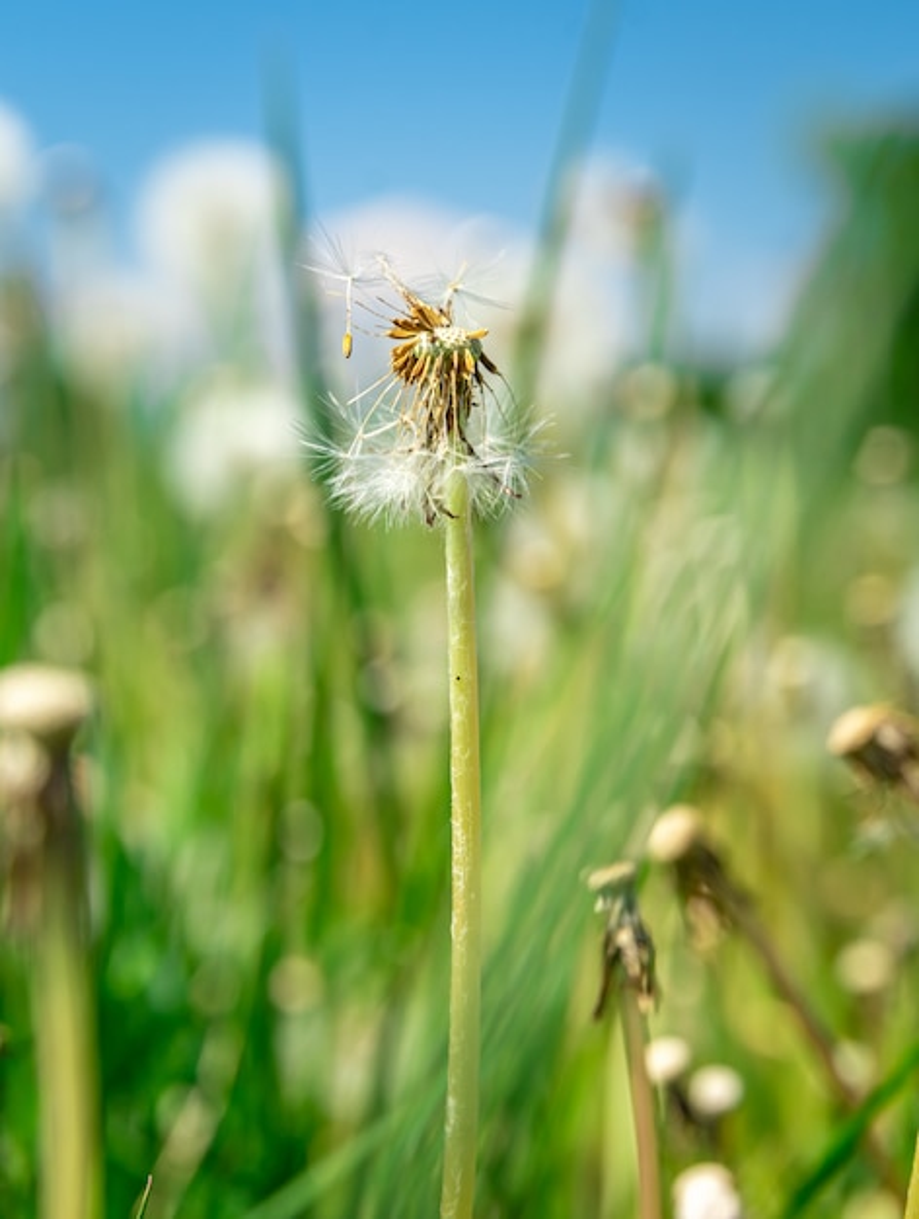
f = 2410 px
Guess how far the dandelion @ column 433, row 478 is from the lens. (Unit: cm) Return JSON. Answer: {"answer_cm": 31.3}
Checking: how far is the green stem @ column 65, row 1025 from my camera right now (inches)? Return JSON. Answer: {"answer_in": 13.3}
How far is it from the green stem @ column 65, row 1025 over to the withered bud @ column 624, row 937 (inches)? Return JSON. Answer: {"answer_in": 3.1}
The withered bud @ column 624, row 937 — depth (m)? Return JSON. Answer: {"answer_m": 0.329}
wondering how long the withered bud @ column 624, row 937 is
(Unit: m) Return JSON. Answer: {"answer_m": 0.020}
